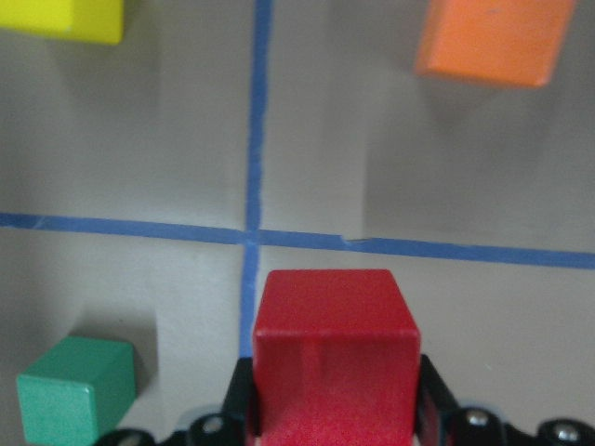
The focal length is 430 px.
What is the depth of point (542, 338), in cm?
26.2
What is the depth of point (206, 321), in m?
0.281
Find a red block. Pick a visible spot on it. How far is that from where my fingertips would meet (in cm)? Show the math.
Where the fingertips would meet: pixel (331, 378), depth ≈ 16.0 cm
Red block: pixel (337, 334), depth ≈ 12.8 cm
Forward = object depth - fingertip depth = 12.8 - 16.0 = -3.2 cm
Right of the fingertips ≈ 0.0 cm
Down from the fingertips ≈ -2.5 cm
Straight-line distance = √(forward² + right² + down²) = √((-3.2)² + 0.0² + (-2.5)²) = 4.1 cm
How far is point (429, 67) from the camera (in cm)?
18.4
